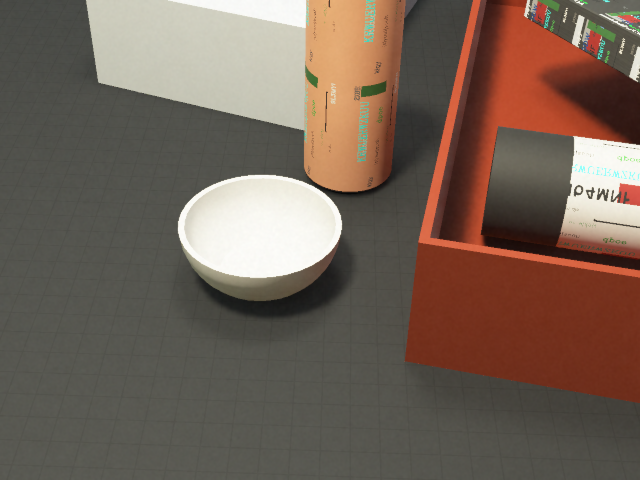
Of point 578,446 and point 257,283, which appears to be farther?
point 257,283

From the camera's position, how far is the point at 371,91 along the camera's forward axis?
510 millimetres

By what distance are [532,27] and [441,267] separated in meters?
0.369

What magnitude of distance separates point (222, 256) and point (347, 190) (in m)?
0.090

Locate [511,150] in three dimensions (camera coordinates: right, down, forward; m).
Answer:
(0.099, -0.046, 0.488)

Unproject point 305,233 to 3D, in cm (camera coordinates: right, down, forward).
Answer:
(-0.8, -0.4, 51.0)

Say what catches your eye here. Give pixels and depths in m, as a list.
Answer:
- bowl [260,235]: 0.517 m

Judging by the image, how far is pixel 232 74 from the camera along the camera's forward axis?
60.2cm

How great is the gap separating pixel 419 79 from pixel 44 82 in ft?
0.853

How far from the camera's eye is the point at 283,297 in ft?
1.560

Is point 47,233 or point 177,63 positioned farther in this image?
point 177,63

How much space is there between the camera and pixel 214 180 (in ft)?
1.855

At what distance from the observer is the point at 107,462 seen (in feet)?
1.334

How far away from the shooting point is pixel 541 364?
0.437 meters

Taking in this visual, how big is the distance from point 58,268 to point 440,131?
25.8 cm

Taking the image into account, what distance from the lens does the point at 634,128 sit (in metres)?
0.614

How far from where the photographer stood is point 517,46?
69.6cm

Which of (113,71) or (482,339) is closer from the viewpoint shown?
(482,339)
